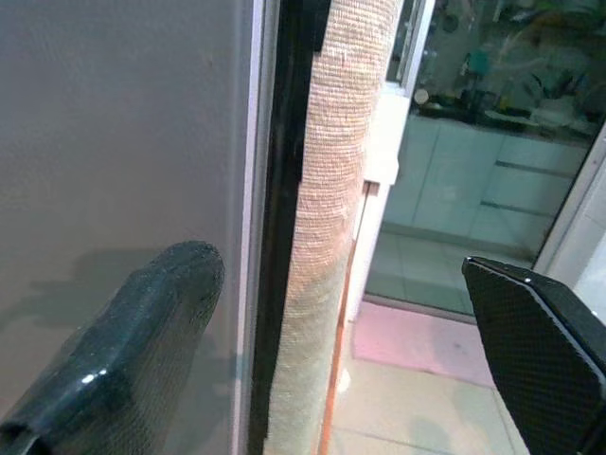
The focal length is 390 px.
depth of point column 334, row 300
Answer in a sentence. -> Looking through the camera, point column 334, row 300 is about 18 cm away.
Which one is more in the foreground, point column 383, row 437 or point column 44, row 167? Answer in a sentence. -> Point column 383, row 437 and point column 44, row 167 differ in depth, and the closer of them is point column 44, row 167.
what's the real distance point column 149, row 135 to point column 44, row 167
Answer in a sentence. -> The direct distance between point column 149, row 135 and point column 44, row 167 works out to 5 cm.
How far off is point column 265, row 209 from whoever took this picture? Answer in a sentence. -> Relative to the camera, point column 265, row 209 sits at a depth of 14 cm.
